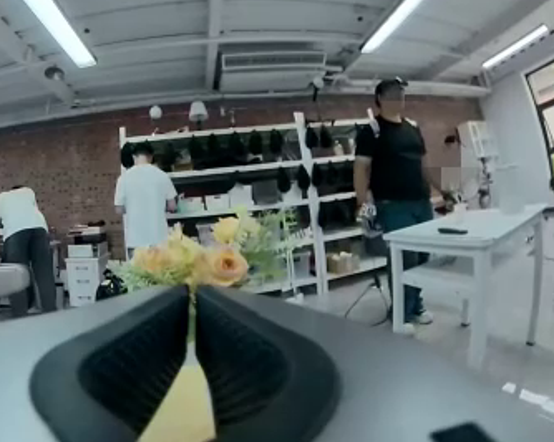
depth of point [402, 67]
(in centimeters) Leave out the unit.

369.6

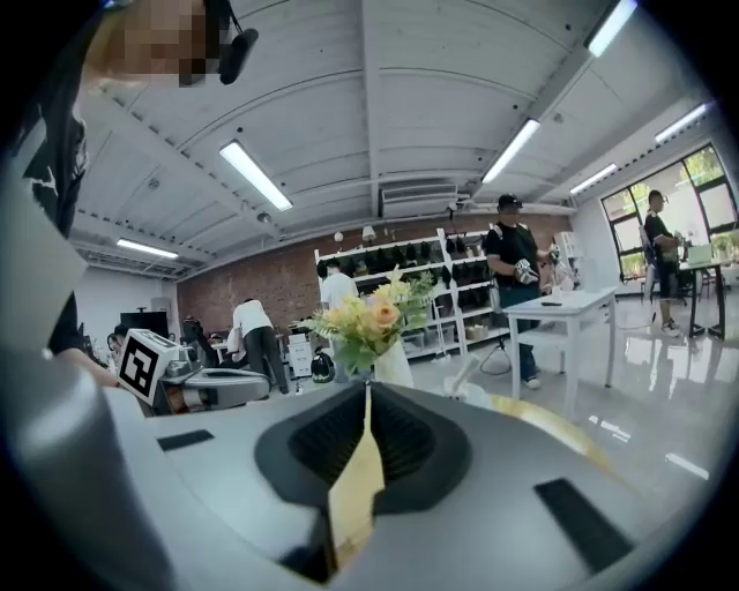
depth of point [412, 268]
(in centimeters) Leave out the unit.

257.2

